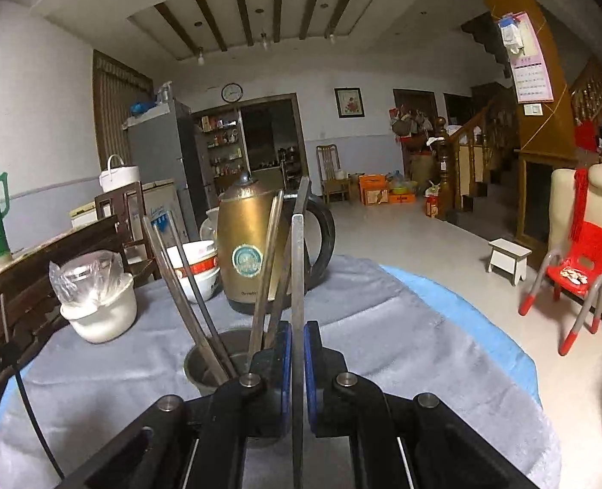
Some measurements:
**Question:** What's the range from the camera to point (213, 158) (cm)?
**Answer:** 438cm

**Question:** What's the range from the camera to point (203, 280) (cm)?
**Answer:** 47cm

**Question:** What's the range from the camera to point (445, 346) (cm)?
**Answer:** 28cm

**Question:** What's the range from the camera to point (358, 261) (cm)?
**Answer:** 59cm

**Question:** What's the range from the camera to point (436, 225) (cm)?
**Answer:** 270cm

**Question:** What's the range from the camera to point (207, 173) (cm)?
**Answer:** 357cm

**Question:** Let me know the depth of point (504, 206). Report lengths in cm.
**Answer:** 208cm

